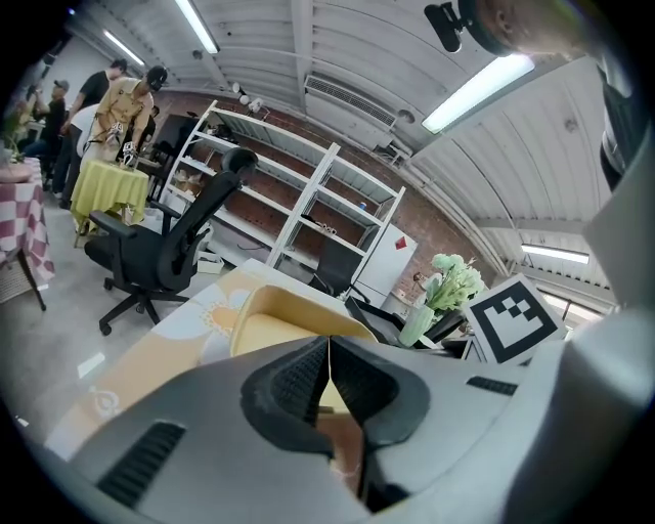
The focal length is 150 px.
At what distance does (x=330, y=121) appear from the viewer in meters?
1.859

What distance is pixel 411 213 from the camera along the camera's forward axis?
7.981ft

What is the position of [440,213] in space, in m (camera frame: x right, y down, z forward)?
(2.131, -0.904, 2.456)

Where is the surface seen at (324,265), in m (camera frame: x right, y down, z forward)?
(-0.019, 0.039, 1.435)

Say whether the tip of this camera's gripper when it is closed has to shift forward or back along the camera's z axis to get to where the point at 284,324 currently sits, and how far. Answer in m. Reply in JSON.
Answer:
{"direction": "forward", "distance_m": 0.088}

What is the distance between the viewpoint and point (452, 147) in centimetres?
143.7

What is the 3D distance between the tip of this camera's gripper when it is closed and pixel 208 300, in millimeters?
192

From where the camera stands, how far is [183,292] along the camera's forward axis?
101.8cm

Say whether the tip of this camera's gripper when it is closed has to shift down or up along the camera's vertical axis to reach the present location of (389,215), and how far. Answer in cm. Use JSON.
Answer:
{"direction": "up", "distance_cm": 60.9}

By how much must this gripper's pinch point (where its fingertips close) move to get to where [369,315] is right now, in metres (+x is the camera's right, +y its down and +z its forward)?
(0.132, 0.124, 0.369)

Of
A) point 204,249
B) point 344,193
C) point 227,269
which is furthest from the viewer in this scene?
point 344,193

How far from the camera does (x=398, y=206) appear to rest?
239.9 centimetres

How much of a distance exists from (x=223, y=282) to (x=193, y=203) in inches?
18.33

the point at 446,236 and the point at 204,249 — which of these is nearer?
the point at 204,249

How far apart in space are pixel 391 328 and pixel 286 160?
2.592 m

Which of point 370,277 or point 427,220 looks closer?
point 370,277

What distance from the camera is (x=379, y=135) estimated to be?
1707 mm

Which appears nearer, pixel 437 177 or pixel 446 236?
pixel 437 177

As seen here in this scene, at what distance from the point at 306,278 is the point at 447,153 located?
9.251 feet

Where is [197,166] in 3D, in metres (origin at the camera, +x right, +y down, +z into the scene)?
(-1.703, -1.251, 1.479)

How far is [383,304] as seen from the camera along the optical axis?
2.379 metres

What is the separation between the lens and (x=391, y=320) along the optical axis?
1.707ft

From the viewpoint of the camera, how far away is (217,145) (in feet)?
5.362

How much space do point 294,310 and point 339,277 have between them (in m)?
1.382

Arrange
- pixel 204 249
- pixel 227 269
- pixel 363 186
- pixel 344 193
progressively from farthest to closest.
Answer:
pixel 344 193
pixel 363 186
pixel 227 269
pixel 204 249

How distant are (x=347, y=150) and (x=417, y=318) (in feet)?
8.736

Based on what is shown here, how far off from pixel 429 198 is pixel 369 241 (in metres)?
1.432
